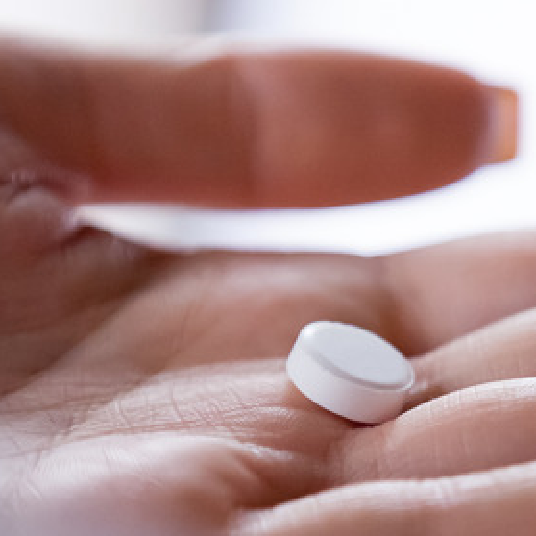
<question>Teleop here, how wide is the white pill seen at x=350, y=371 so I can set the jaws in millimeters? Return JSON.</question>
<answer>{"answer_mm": 12}</answer>
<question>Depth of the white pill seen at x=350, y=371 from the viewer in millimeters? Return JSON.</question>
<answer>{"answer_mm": 168}</answer>
